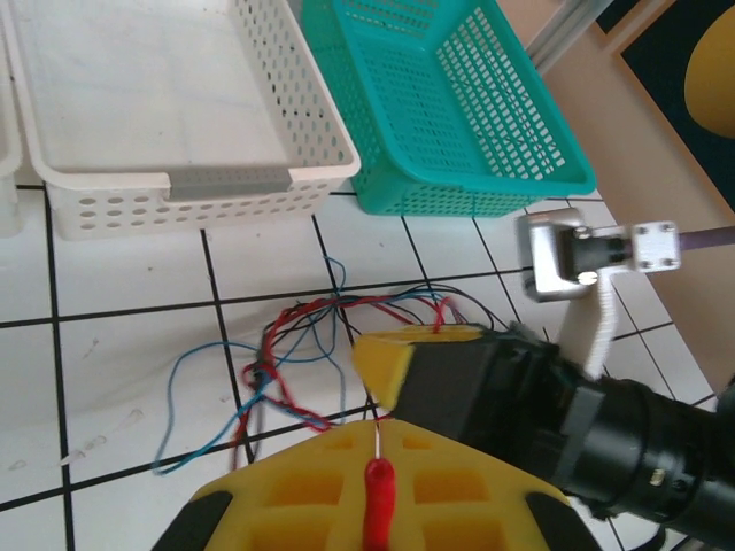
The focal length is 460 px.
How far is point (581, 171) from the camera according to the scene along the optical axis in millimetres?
467

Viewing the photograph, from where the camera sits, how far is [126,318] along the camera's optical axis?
298 mm

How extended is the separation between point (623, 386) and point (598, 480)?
0.139 ft

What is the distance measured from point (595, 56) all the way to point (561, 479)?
773mm

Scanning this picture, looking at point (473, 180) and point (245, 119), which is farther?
point (245, 119)

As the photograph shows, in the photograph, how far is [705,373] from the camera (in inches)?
25.10

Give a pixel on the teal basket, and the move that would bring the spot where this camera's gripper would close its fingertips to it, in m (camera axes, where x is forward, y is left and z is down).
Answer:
[459, 115], offset (0.492, -0.121, -0.245)

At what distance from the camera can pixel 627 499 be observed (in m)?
0.187

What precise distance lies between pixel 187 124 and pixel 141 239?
122 mm

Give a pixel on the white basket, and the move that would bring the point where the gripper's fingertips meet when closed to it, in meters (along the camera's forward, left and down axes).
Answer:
(172, 184), offset (0.171, 0.114, -0.089)

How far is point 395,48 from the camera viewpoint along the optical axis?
601mm

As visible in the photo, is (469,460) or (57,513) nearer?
(469,460)

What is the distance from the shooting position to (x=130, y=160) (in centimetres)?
34.9

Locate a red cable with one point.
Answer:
(377, 499)

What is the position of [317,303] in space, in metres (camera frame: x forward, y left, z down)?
(0.366, 0.038, 0.020)

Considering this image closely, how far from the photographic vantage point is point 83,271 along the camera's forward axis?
29.9cm

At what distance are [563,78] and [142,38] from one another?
0.674 m

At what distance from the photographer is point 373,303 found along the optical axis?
39.6cm

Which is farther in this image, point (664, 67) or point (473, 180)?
point (664, 67)

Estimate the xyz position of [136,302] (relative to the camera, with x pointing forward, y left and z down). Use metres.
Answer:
(0.305, 0.155, 0.016)
